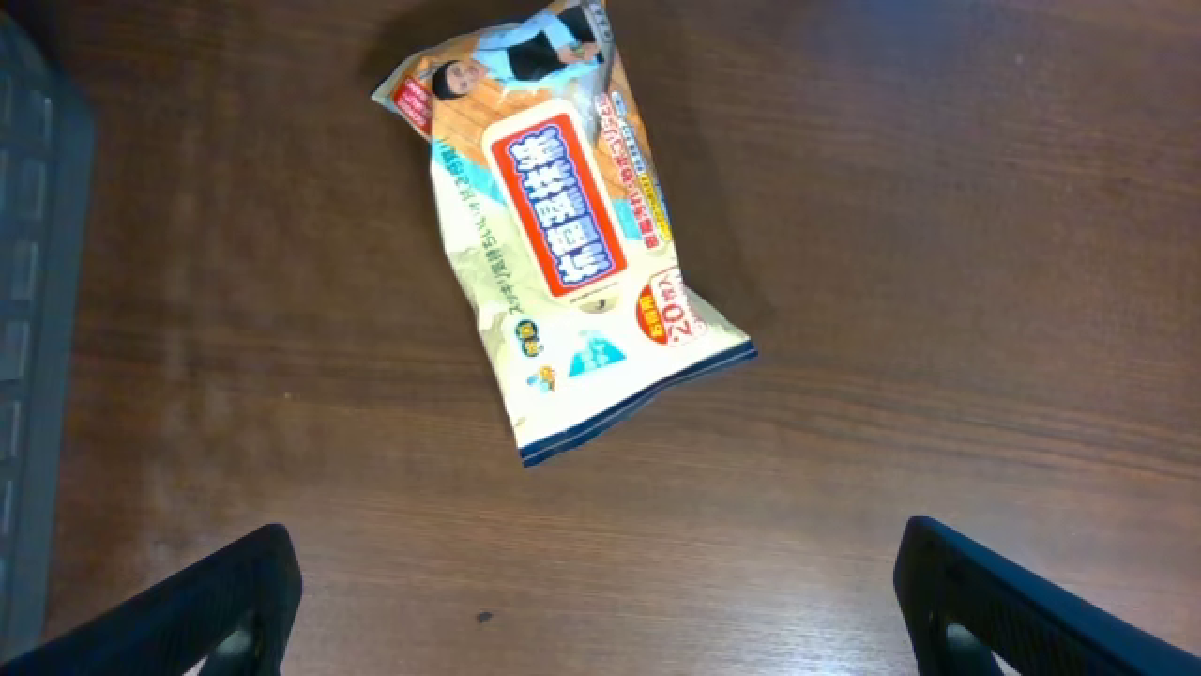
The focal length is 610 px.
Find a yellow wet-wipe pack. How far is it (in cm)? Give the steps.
Pixel: (597, 329)
Endpoints: (455, 268), (658, 180)
Size in pixels = √((658 − 455)² + (268 − 180)²) = 221 px
True size ≈ 11.4 cm
Depth = focal length × true size ÷ size in pixels = 610 × 11.4 ÷ 221 = 31.5 cm
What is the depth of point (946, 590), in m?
0.082
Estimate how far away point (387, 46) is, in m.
0.337
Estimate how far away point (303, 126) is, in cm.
33.3
